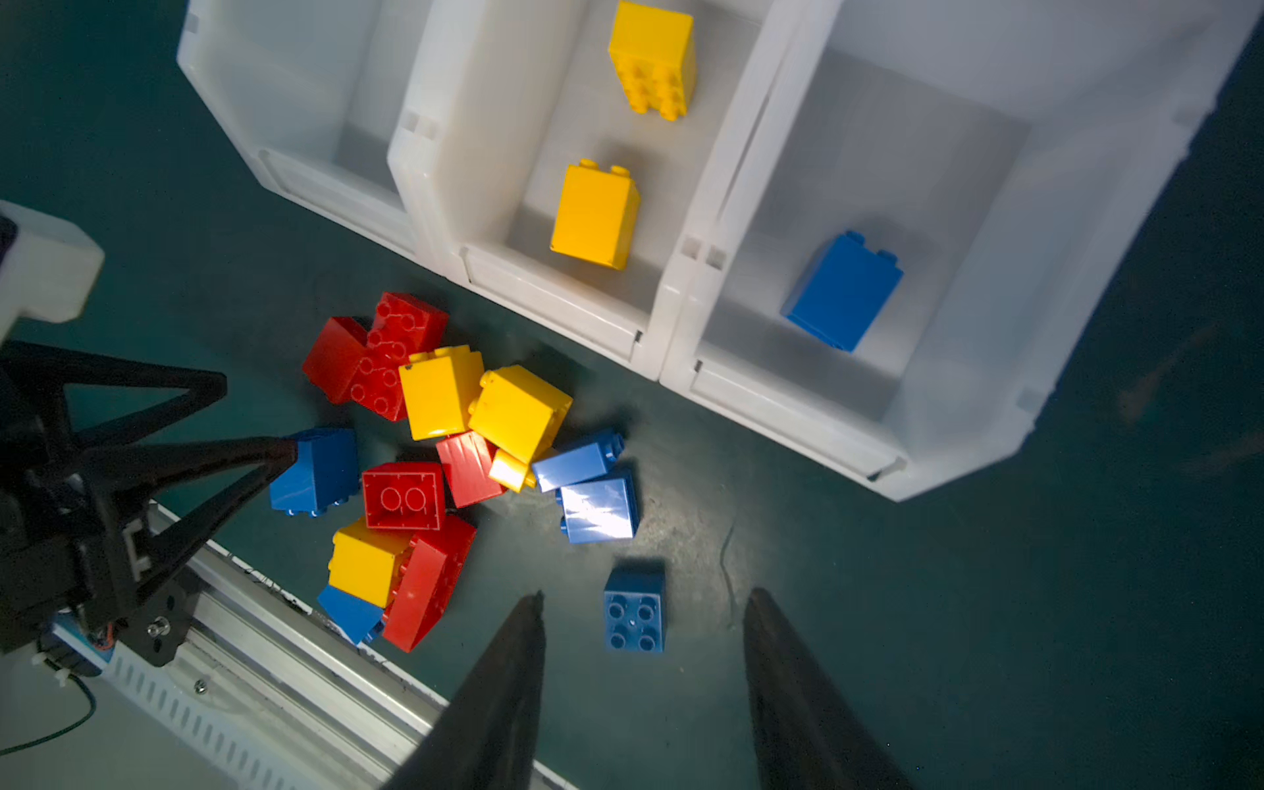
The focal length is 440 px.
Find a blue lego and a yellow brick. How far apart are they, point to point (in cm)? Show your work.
Blue lego: pixel (849, 281), depth ≈ 19.3 cm
Yellow brick: pixel (441, 376), depth ≈ 23.6 cm
Gap across the image ≈ 20.0 cm
Depth gap = 23.6 − 19.3 = 4.3 cm
Distance = √(gap across the image² + depth gap²) = √(20.0² + 4.3²) = 20.5 cm
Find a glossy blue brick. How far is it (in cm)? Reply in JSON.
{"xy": [586, 459], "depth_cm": 22.5}
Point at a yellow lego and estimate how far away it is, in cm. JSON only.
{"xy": [599, 204], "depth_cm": 20.9}
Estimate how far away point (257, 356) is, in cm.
29.1
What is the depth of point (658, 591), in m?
0.24
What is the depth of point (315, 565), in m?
0.30
